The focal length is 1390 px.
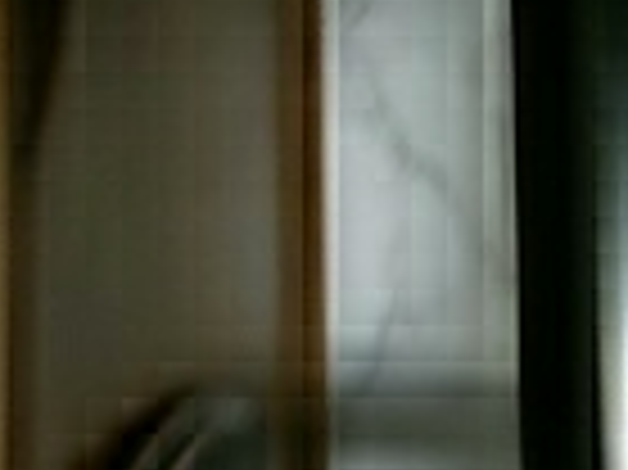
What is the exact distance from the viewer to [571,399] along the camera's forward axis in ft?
0.464

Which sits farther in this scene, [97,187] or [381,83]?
[381,83]

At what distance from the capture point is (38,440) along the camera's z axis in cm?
11.6

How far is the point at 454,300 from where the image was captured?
0.741 feet

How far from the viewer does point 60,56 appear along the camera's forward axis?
4.73 inches

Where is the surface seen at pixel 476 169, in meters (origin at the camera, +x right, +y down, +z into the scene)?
(0.026, -0.011, 0.225)

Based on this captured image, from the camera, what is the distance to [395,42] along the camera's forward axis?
22.6 centimetres

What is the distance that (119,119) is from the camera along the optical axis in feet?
0.445

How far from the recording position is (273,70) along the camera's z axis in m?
0.198

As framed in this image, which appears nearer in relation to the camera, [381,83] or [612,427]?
[612,427]

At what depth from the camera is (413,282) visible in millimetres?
227

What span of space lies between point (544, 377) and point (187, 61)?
53mm

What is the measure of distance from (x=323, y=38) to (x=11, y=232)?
0.409 feet

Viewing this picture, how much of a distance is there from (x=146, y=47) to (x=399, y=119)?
9.0cm

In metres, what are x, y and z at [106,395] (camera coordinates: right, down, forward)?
(-0.019, 0.015, 0.132)

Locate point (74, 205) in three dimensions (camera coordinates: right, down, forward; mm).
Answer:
(-21, -3, 124)

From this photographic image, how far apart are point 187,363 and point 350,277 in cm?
7.3

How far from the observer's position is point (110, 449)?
0.440 ft

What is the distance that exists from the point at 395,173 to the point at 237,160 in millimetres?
54
